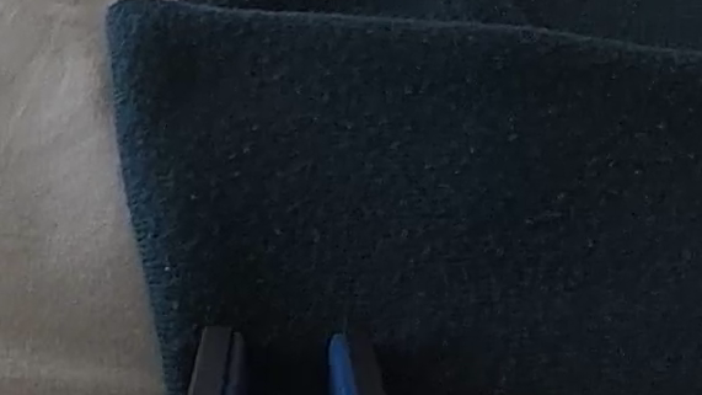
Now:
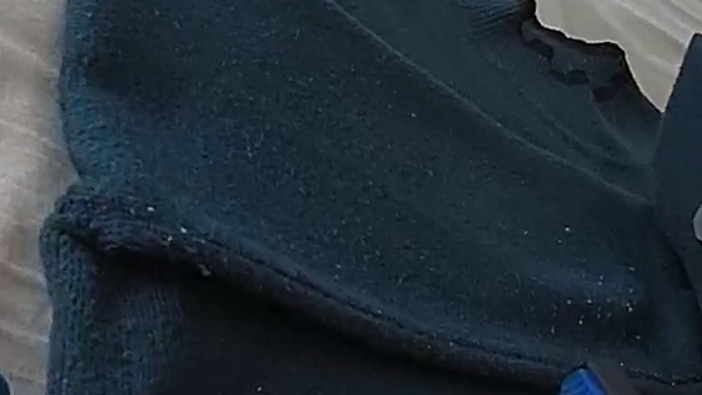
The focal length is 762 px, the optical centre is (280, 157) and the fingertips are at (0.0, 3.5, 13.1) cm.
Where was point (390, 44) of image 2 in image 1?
[653, 43]
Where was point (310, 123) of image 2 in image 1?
[582, 283]
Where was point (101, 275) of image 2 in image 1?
out of view
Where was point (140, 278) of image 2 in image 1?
out of view
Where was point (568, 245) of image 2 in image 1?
out of view
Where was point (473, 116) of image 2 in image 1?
out of view
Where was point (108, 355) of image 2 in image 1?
out of view
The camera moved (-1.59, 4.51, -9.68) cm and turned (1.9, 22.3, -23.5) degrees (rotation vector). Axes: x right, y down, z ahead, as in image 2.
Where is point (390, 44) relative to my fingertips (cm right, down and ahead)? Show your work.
In image 1: (653, 43)
Lens distortion: large, but it has little effect on this depth
Corrected for the turn = (653, 43) rotated by (-1.9, -22.3, 23.5) degrees = (345, 164)
Parallax in y = 164 - 44 = 120 px
Pixels from centre = 164 - 157 = 7 px
Depth = (focal length * move down - pixels from centre * move ahead) / parallax = (762 * 4.51 - 7 * (-9.68)) / 120 = (3436.62 - (-67.76)) / 120 = 3504.38 / 120 = 29.2 cm
Right of the camera = (x - centre x) * depth / focal length = (390 - 280) * 29.2 / 762 = 4.2 cm
Down from the camera = (y - centre y) * depth / focal length = (44 - 157) * 29.2 / 762 = -4.3 cm
From the fingertips = (right, down, depth) - fingertips = (4.2, -4.3, 29.2) - (0.0, 3.5, 13.1) = (4.2, -7.8, 16.1) cm
Would closing now pinch that exact spot? no
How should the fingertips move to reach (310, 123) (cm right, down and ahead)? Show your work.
In image 1: (582, 283)
Lens distortion: large, but it has little effect on this depth
Corrected for the turn = (582, 283) rotated by (-1.9, -22.3, 23.5) degrees = (205, 347)
Parallax in y = 347 - 123 = 224 px
Pixels from centre = 347 - 157 = 190 px
Depth = (focal length * move down - pixels from centre * move ahead) / parallax = (762 * 4.51 - 190 * (-9.68)) / 224 = (3436.62 - (-1839.2)) / 224 = 5275.82 / 224 = 23.6 cm
Right of the camera = (x - centre x) * depth / focal length = (310 - 280) * 23.6 / 762 = 0.9 cm
Down from the camera = (y - centre y) * depth / focal length = (123 - 157) * 23.6 / 762 = -1.1 cm
From the fingertips = (right, down, depth) - fingertips = (0.9, -1.1, 23.6) - (0.0, 3.5, 13.1) = (0.9, -4.6, 10.5) cm
Would closing now pinch that exact spot? no
